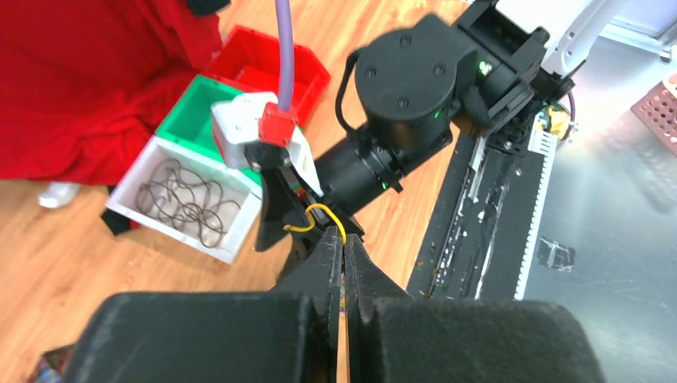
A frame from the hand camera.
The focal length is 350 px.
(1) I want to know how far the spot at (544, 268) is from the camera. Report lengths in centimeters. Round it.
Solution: 53 centimeters or so.
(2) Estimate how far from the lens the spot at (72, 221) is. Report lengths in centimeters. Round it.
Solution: Approximately 53 centimeters.
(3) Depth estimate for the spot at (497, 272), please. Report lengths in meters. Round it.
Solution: About 0.53 meters from the camera.
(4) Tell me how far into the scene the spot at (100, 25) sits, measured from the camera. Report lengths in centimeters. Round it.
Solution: Around 42 centimeters.
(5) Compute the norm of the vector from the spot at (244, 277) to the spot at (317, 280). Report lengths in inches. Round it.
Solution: Roughly 18 inches.
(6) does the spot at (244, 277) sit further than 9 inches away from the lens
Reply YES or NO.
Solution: YES
